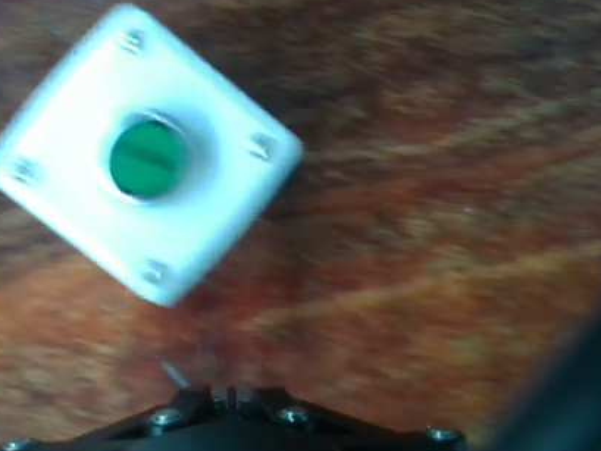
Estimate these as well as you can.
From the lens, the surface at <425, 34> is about 29 cm away.
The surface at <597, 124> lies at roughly 30 cm from the camera.
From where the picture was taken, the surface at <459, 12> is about 29 cm away.
